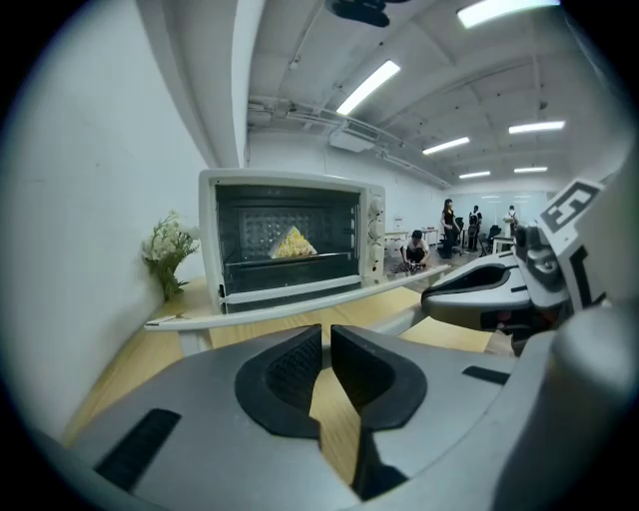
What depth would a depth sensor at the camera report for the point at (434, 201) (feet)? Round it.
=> 16
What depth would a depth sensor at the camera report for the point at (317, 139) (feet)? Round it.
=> 10
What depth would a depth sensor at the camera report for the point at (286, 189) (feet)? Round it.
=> 1
